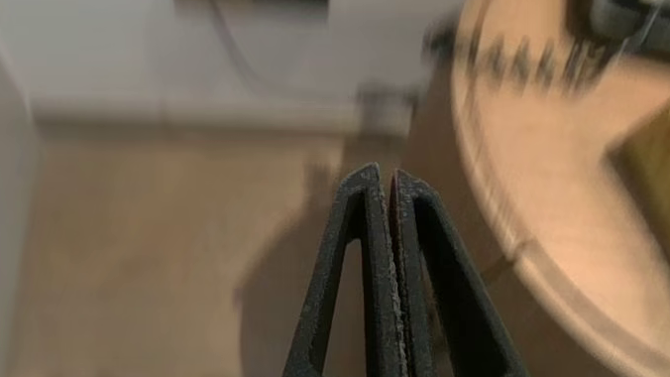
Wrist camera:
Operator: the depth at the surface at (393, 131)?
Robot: 953 millimeters.
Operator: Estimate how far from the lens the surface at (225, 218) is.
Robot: Approximately 917 millimeters.
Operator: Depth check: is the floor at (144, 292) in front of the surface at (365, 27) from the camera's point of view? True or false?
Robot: false
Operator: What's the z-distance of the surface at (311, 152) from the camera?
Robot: It's 970 millimeters away.
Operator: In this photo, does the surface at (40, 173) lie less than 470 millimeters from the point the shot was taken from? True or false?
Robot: false
